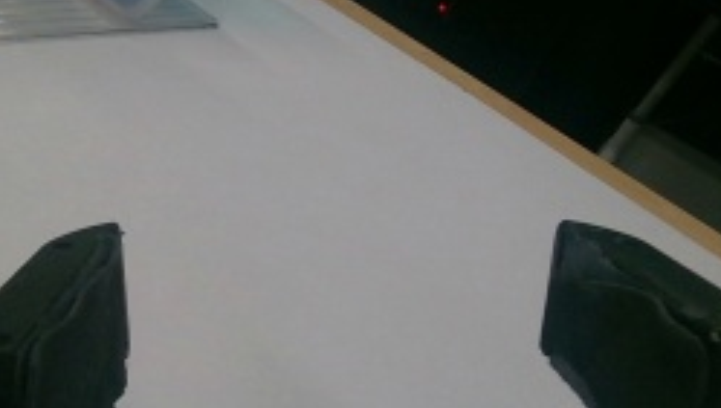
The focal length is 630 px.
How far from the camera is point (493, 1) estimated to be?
1786 mm

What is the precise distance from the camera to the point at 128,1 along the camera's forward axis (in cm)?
35.2

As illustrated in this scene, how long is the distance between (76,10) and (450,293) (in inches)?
9.89

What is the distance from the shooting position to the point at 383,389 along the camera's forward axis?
0.211 m

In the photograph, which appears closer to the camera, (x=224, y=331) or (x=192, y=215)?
(x=224, y=331)

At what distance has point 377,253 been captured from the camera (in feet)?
0.889

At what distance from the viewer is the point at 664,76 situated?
4.989 ft

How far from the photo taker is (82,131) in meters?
0.254

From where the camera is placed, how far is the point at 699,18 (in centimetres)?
147.3

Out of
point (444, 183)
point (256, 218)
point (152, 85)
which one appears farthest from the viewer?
point (444, 183)

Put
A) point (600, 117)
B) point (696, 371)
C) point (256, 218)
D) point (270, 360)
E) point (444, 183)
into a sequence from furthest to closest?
point (600, 117), point (444, 183), point (256, 218), point (270, 360), point (696, 371)

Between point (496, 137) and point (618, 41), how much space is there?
1.329 m

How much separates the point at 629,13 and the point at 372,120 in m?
1.400

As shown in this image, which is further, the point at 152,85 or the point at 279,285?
the point at 152,85

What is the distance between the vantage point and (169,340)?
19.0cm

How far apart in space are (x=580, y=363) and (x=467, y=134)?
318 mm

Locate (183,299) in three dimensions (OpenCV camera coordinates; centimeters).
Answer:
(-6.0, 3.2, 20.5)

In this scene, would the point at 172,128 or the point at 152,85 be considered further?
the point at 152,85

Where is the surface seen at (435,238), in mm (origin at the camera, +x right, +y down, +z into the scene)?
(34, 16, 298)

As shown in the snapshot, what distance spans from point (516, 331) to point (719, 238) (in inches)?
11.19

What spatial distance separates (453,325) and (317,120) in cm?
14.4

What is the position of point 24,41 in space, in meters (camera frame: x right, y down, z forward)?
(-0.164, -0.080, 0.291)

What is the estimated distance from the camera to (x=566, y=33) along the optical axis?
167.2 cm
